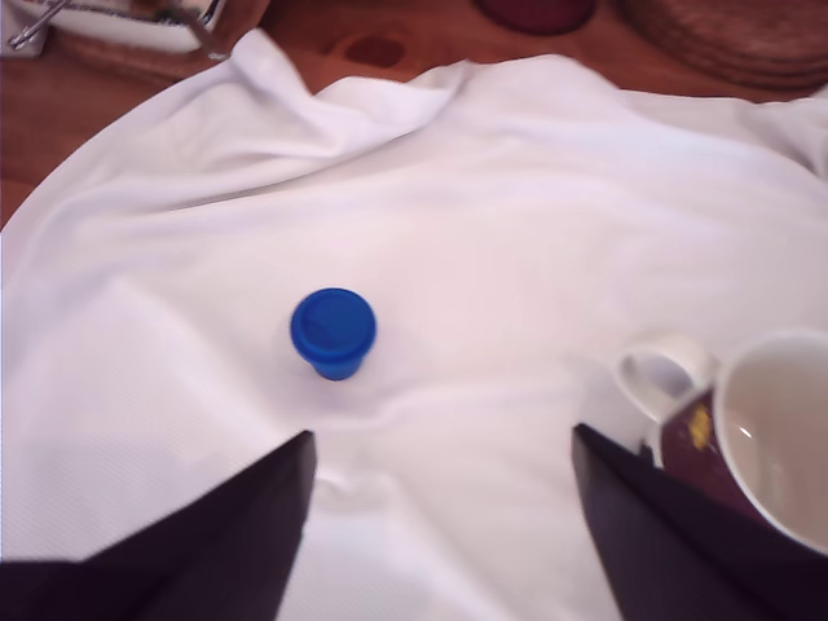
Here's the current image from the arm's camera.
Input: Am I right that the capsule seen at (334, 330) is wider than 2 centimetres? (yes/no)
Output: Yes.
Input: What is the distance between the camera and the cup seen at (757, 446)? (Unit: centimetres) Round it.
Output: About 28 centimetres.
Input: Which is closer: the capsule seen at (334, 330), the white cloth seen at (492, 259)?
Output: The capsule.
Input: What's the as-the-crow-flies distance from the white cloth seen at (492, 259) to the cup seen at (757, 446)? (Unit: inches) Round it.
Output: About 6 inches.
